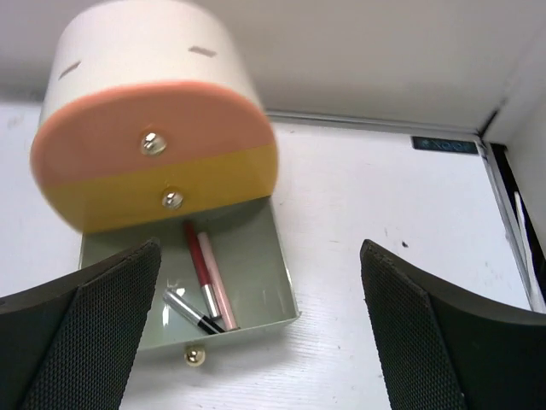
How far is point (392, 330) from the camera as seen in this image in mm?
110

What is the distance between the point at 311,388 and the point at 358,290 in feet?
0.423

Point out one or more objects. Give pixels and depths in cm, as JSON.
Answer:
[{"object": "open drawer", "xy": [275, 286], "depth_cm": 36.5}]

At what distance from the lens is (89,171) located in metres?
0.292

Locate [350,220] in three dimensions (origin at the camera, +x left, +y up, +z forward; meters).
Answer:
(-0.111, -0.015, 0.483)

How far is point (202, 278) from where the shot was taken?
401 millimetres

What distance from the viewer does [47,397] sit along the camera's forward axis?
77 mm

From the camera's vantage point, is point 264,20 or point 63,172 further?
point 264,20

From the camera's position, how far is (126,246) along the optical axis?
0.405 metres

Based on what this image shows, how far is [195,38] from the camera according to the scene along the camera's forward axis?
0.314 meters

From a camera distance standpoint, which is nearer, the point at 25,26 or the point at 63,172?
the point at 63,172

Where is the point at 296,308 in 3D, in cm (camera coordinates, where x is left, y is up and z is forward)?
(-2.3, -9.7, 32.8)

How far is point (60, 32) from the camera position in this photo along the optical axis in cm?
55.7

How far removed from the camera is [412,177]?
53.1 centimetres

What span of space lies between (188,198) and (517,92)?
0.554m

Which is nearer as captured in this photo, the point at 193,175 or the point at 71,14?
the point at 193,175

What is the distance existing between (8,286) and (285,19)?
535 mm

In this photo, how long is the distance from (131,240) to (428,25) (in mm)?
512
